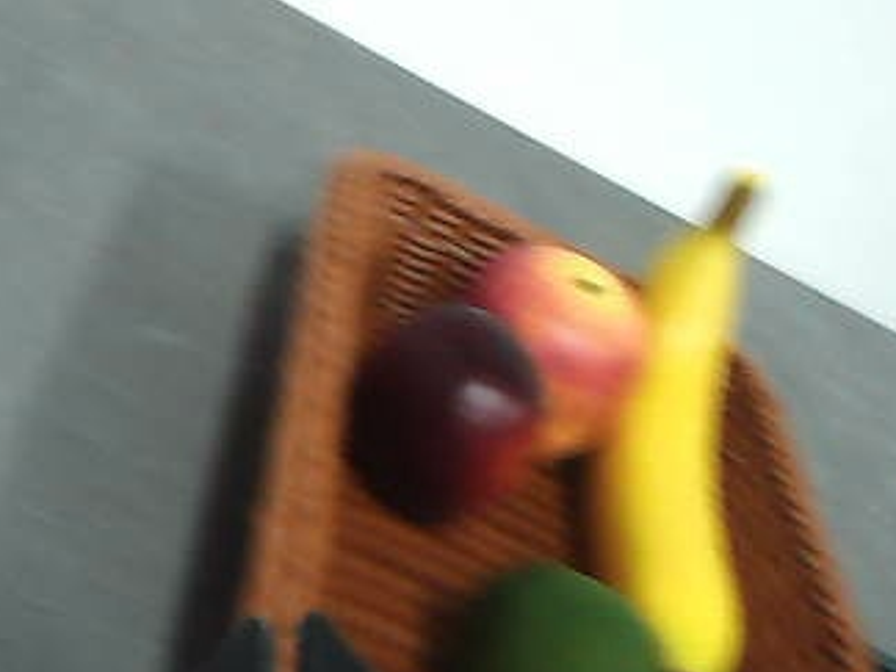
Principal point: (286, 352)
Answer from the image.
**Where does the red apple lie, in cm, relative to the point between the gripper's closed fingertips? Use camera axes x right, y up, z backward.**
[9.3, 3.8, -28.9]

**Please determine the vector pointing from the gripper's fingertips to the banana, with components in cm along the camera axes (x right, y up, z backward).**
[12.7, -0.6, -29.7]

